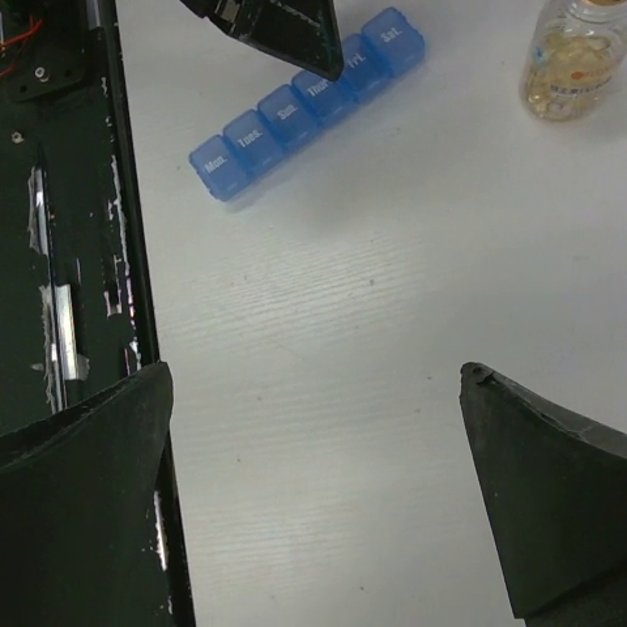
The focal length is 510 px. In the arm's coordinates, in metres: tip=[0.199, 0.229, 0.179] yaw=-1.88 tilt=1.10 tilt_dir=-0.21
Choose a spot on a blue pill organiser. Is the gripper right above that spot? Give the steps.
Blue pill organiser: pixel (308, 105)
Going straight down, the gripper lands at: (366, 396)
Gap right in the image ≈ -0.032 m
Gap up in the image ≈ 0.188 m
Image right, in the arm's axes = (cos(yaw), sin(yaw)) = (cos(-1.88), sin(-1.88)) = (-0.304, -0.953)
Image up, in the arm's axes = (-sin(yaw), cos(yaw)) = (0.953, -0.304)
Move = gap right × image right + gap up × image up = -0.032 × (-0.304, -0.953) + 0.188 × (0.953, -0.304) = (0.189, -0.027) m
Goal = tip + move = (0.199, 0.229) + (0.189, -0.027) = (0.388, 0.202) m
Length of the move = √(0.189² + (-0.027)²) = 0.191 m
Lined up (within 0.02 m)? 0.191 ≥ 0.02, so no
